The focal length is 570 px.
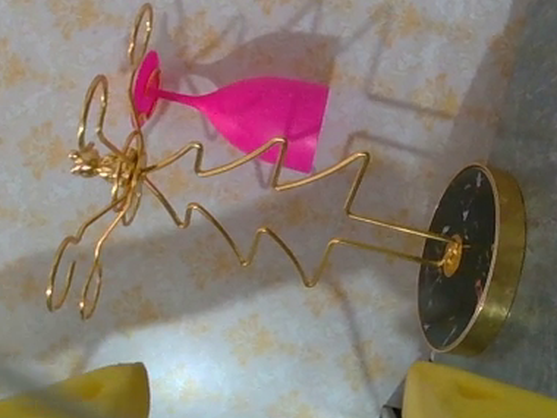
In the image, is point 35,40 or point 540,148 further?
point 35,40

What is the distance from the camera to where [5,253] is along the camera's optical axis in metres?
0.59

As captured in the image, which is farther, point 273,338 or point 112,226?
point 273,338

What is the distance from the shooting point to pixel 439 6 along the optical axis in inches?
21.84

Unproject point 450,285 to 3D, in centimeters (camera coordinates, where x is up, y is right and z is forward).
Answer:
(-6.0, 13.7, 46.1)

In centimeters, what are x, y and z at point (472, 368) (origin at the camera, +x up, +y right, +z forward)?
(-12.0, 14.6, 44.0)

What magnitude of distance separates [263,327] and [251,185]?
0.15 metres

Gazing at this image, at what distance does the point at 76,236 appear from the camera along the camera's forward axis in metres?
0.58

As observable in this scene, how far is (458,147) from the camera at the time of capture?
579 millimetres

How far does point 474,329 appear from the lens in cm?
41.0

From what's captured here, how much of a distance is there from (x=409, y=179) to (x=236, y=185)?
0.18 meters

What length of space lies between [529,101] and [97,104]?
39.3 cm

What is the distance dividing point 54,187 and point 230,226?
0.596 ft

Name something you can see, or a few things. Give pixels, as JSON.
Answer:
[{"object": "gold wire stand", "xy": [241, 216]}, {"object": "pink glass", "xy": [263, 113]}]

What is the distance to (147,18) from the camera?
1.782 feet

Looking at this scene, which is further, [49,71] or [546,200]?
[49,71]

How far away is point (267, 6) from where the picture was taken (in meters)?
0.55

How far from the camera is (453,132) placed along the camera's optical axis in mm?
576
